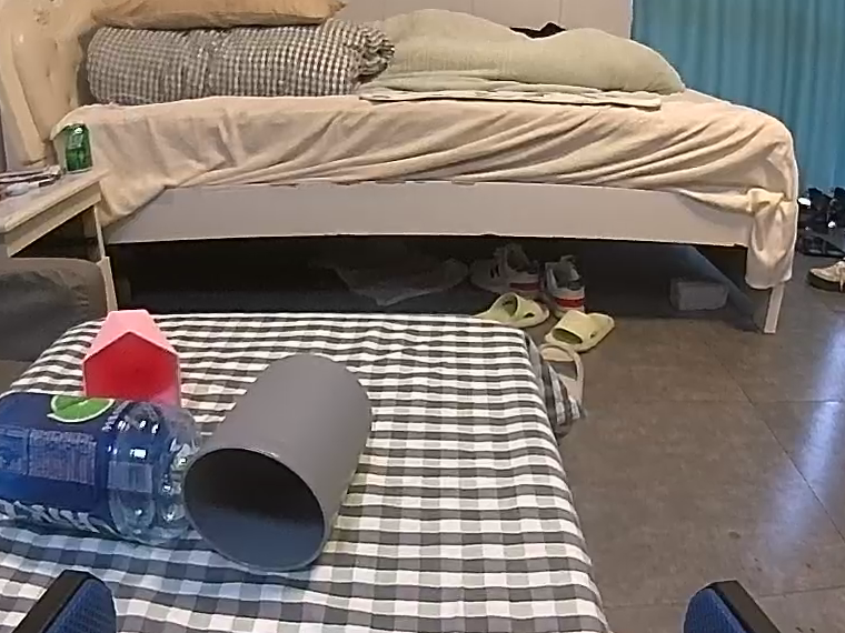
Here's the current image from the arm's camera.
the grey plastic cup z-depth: 34.3 cm.
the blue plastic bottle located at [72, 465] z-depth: 29.6 cm.
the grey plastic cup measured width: 6.5 cm.
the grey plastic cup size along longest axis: 11.5 cm.
